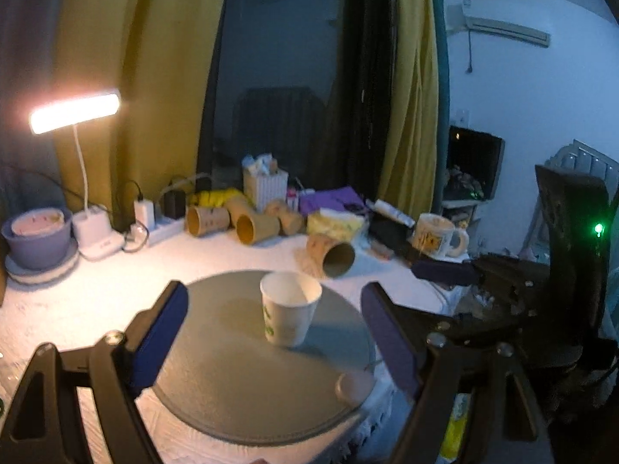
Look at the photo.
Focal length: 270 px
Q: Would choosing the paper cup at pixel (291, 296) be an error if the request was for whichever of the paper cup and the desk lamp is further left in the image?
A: Yes
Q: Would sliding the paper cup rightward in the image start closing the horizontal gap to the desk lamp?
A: No
